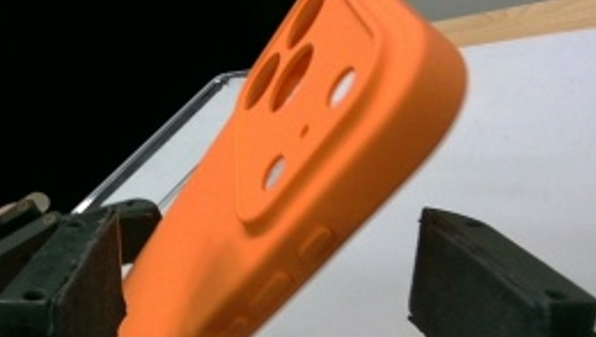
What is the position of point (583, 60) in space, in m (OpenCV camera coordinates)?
(0.178, -0.067, 0.351)

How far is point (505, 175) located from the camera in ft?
0.981

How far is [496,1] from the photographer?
1.525m

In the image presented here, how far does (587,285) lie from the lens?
0.742 feet

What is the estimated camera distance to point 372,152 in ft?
0.274

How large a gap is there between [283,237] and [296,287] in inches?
0.49

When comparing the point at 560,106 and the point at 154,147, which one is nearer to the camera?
the point at 560,106

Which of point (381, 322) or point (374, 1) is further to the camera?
point (381, 322)

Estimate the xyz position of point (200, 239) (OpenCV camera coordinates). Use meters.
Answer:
(-0.026, 0.019, 0.128)

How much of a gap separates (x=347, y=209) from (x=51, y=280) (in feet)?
0.163

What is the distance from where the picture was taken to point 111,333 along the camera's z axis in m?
0.089

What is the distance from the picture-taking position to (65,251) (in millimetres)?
79

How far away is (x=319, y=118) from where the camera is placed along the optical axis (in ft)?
0.308

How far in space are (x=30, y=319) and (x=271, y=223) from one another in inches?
1.84

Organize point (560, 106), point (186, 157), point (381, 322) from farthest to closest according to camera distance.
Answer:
point (186, 157)
point (560, 106)
point (381, 322)

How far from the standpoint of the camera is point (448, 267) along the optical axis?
9.0cm

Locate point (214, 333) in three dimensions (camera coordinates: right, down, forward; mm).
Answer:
(-18, 35, 102)

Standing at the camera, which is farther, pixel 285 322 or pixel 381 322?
pixel 285 322

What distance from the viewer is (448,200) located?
0.991 ft

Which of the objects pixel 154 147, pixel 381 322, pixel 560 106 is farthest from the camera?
pixel 154 147

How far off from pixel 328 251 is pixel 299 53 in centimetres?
5.5

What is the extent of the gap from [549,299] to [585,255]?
0.194 meters
